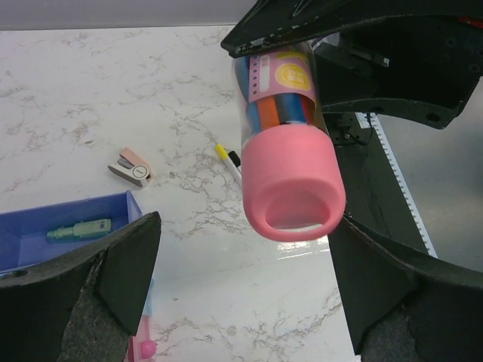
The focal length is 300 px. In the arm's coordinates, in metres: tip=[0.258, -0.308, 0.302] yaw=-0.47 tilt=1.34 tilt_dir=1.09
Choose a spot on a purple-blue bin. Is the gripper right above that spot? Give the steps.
Purple-blue bin: at (24, 228)
Where the gripper would land: (242, 218)
Gap right in the picture ≈ -0.284 m
Gap up in the picture ≈ 0.072 m (as if seen from straight overhead; perspective puts the point's pixel below the landing spot)
Picture right, in the arm's axes = (cos(yaw), sin(yaw)) = (cos(-0.47), sin(-0.47)) = (0.892, -0.453)
Picture up, in the arm's axes = (-sin(yaw), cos(yaw)) = (0.453, 0.892)
Move = gap right × picture right + gap up × picture up = -0.284 × (0.892, -0.453) + 0.072 × (0.453, 0.892) = (-0.221, 0.193) m
Target = tip + move = (0.258, -0.308) + (-0.221, 0.193) = (0.037, -0.115) m
Length of the move = √((-0.221)² + 0.193²) = 0.293 m
Lined up (within 0.02 m)? 0.293 ≥ 0.02, so no
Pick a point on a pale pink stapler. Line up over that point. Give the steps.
Pale pink stapler: at (131, 167)
Where the gripper would land: (242, 218)
Gap right in the picture ≈ -0.160 m
Gap up in the picture ≈ 0.171 m
Picture right, in the arm's axes = (cos(yaw), sin(yaw)) = (cos(-0.47), sin(-0.47)) = (0.892, -0.453)
Picture up, in the arm's axes = (-sin(yaw), cos(yaw)) = (0.453, 0.892)
Move = gap right × picture right + gap up × picture up = -0.160 × (0.892, -0.453) + 0.171 × (0.453, 0.892) = (-0.065, 0.225) m
Target = tip + move = (0.258, -0.308) + (-0.065, 0.225) = (0.193, -0.083) m
Length of the move = √((-0.065)² + 0.225²) = 0.234 m
Lined up to begin with (within 0.02 m)? 0.234 ≥ 0.02, so no
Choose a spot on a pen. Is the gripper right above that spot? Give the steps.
Pen: at (220, 150)
Where the gripper would land: (242, 218)
Gap right in the picture ≈ -0.026 m
Gap up in the picture ≈ 0.219 m
Picture right, in the arm's axes = (cos(yaw), sin(yaw)) = (cos(-0.47), sin(-0.47)) = (0.892, -0.453)
Picture up, in the arm's axes = (-sin(yaw), cos(yaw)) = (0.453, 0.892)
Move = gap right × picture right + gap up × picture up = -0.026 × (0.892, -0.453) + 0.219 × (0.453, 0.892) = (0.076, 0.207) m
Target = tip + move = (0.258, -0.308) + (0.076, 0.207) = (0.334, -0.101) m
Length of the move = √(0.076² + 0.207²) = 0.221 m
Lined up (within 0.02 m)? 0.221 ≥ 0.02, so no
